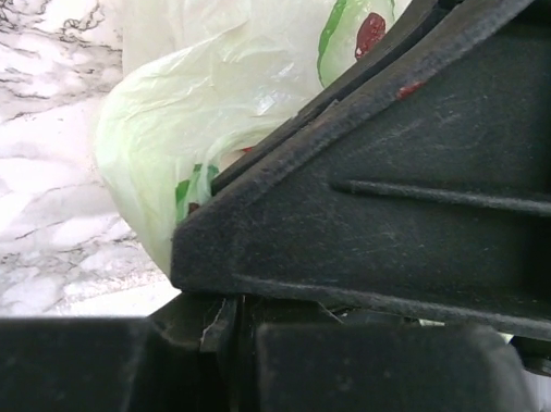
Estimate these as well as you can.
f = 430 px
Relative to the camera, is the surface at [308, 162] nearer than the surface at [163, 408]? (yes/no) Answer: No.
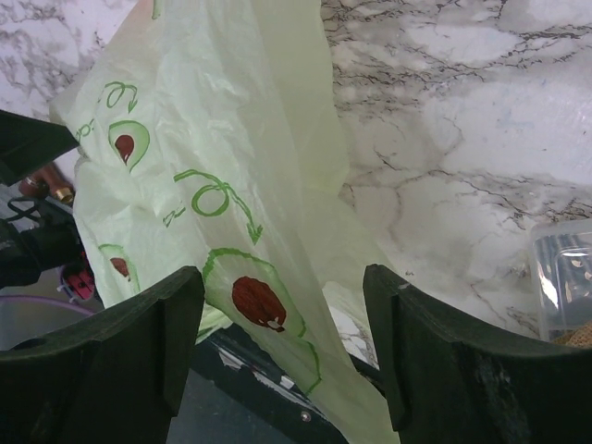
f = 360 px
Relative to the camera, is the surface at [83, 389] nearer than the surface at [275, 381]? (yes/no) Answer: Yes.
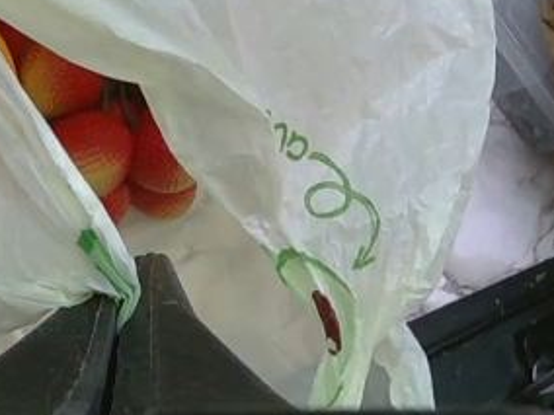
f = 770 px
Relative to the camera, is the surface at [16, 113] nearer than the surface at [270, 139]? (yes/no) Answer: Yes.
